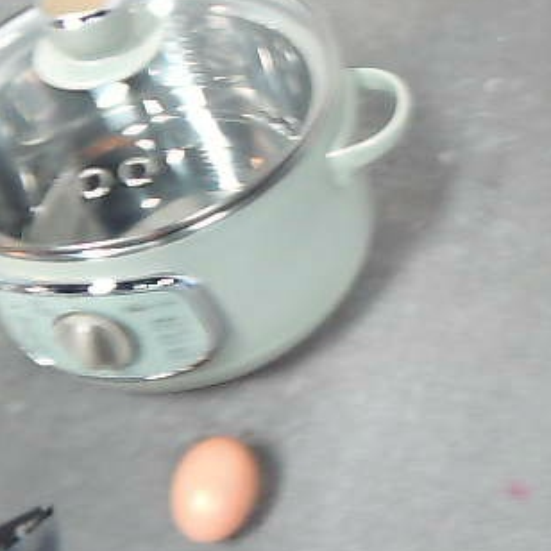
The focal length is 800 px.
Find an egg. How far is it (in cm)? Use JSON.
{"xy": [215, 492], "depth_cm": 41.1}
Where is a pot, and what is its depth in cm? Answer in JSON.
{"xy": [138, 161], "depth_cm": 52.5}
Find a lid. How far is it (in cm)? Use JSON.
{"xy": [131, 106], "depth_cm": 50.1}
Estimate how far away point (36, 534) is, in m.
0.116
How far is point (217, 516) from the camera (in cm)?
40.8
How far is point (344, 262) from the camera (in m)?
0.465
